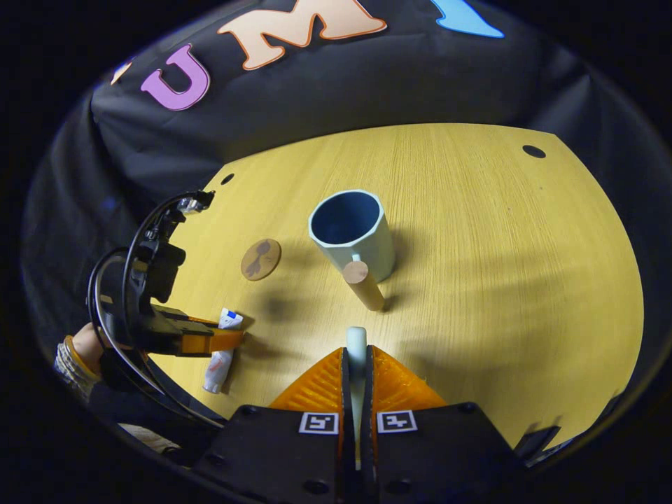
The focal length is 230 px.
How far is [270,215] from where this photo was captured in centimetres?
43.7

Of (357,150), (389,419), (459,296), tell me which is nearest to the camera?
(389,419)

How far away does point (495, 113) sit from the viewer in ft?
1.158

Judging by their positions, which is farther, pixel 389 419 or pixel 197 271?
pixel 197 271

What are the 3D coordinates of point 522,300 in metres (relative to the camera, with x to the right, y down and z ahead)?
(0.211, 0.062, 0.184)

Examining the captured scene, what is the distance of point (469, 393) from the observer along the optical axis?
0.154m

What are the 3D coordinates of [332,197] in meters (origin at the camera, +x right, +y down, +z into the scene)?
(-0.005, -0.068, 0.240)

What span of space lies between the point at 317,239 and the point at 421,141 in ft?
1.297

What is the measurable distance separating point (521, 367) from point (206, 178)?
3.641ft

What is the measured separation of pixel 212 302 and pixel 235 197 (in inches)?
13.17

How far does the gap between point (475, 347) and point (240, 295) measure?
34.9 centimetres

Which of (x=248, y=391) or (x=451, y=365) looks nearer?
(x=451, y=365)

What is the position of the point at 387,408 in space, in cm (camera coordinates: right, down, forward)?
(1.9, 7.1, 6.7)

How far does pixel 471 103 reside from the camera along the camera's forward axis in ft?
1.177

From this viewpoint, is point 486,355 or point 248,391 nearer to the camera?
point 486,355

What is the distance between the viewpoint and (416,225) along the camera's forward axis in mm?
297

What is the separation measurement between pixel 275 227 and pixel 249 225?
0.263 ft

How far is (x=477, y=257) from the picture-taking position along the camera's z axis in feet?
0.778

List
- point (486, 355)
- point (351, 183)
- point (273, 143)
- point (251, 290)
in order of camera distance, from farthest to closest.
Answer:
point (273, 143), point (351, 183), point (251, 290), point (486, 355)

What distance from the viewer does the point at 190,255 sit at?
482mm

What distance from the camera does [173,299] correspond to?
419 millimetres

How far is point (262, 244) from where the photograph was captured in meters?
0.395

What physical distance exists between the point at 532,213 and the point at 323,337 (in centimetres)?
35.9
